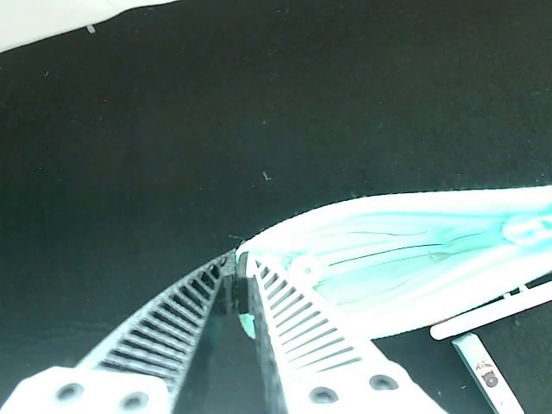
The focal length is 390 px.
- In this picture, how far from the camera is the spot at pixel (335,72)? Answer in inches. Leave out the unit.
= 11.3
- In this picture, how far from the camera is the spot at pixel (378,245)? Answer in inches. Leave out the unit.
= 7.0
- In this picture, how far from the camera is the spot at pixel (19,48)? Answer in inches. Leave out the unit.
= 11.9
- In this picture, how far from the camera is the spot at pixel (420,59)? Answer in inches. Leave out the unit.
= 11.1
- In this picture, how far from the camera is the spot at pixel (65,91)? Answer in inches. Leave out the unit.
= 11.8
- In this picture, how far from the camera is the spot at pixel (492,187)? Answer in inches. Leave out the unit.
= 10.9
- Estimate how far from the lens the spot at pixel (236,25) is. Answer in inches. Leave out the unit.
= 11.4
